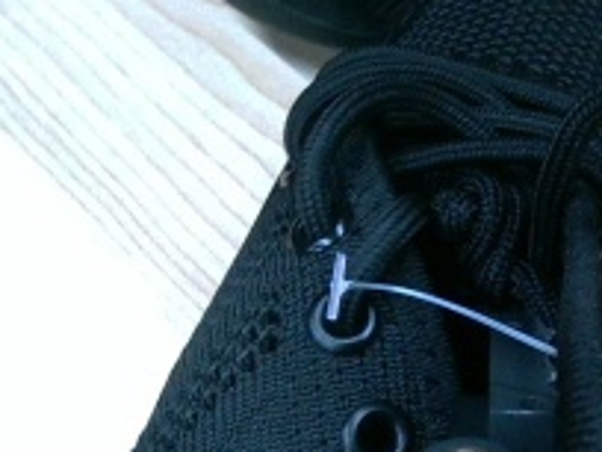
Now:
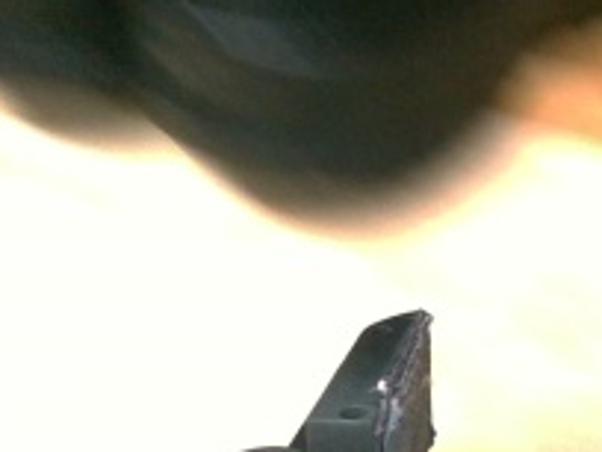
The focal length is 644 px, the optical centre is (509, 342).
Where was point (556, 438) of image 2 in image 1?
out of view
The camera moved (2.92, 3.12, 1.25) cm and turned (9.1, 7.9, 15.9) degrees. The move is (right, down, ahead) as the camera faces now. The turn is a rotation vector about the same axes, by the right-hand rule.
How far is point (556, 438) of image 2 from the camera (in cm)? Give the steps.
Same point in image 1: out of view, so can't triangulate
Estimated depth ≈ 14.9 cm
